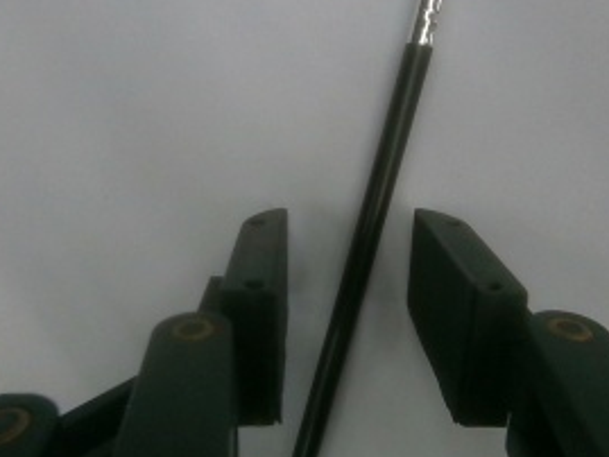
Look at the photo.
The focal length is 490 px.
- Distance between the spot at (87,295) and the spot at (558,349) please
Give it in centimeters. Just the number.
= 10.4
- Do you see a thin black paintbrush anywhere? Reply YES or NO.
= YES
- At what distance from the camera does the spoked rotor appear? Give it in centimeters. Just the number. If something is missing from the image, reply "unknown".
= unknown
